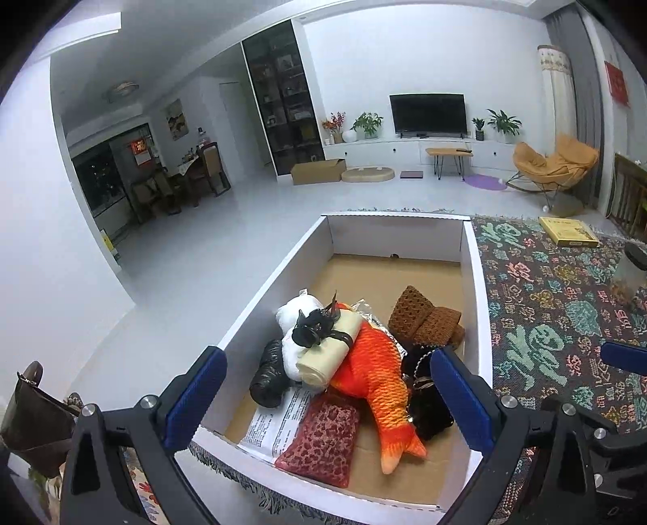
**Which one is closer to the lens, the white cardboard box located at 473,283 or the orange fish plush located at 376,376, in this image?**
the orange fish plush

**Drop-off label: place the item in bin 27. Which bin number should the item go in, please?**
Bin 27

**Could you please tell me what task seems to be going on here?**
A two-jawed gripper seems to be picking up or sorting items in an open box.

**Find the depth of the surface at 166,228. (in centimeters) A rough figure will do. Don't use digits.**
two hundred ninety-nine centimetres

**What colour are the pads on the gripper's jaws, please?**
Dark blue

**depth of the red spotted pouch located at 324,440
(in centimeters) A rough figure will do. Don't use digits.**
twenty-two centimetres

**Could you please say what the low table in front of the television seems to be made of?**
It seems to have a wooden top with dark metal legs.

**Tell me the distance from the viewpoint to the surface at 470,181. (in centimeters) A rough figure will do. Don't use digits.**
two hundred ten centimetres

